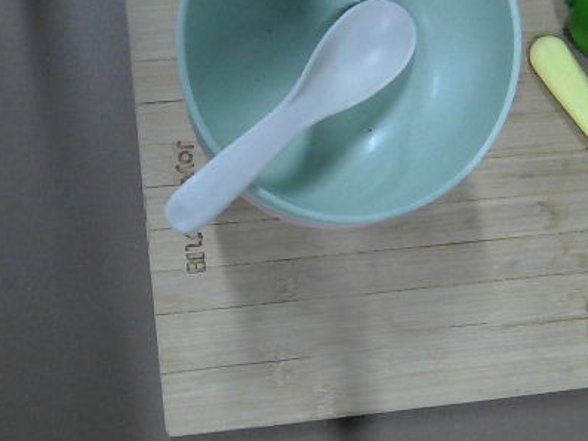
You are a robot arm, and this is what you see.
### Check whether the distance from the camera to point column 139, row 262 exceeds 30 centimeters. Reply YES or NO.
YES

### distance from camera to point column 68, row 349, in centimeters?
36.0 centimeters

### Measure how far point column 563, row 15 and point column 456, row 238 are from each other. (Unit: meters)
0.140 meters

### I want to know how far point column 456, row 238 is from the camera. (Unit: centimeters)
37.2 centimeters

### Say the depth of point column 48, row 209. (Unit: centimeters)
36.8 centimeters

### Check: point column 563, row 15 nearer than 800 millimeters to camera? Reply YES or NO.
YES

